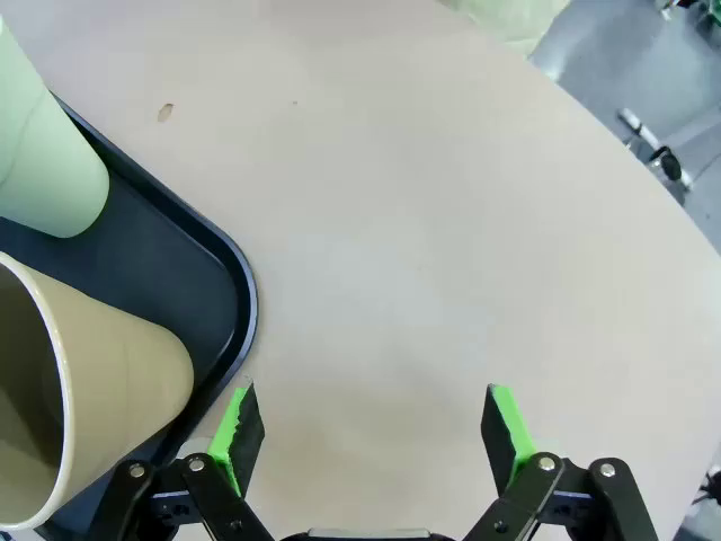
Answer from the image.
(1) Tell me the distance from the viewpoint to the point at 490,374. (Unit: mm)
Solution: About 258 mm
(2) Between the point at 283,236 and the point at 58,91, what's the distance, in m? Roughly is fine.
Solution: About 0.25 m
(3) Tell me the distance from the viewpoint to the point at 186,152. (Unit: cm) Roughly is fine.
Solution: About 26 cm
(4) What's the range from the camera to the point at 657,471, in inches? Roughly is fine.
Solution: About 10 in
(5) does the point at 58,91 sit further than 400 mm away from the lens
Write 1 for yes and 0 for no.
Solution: 0
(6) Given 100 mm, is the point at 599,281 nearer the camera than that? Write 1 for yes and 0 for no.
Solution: 0
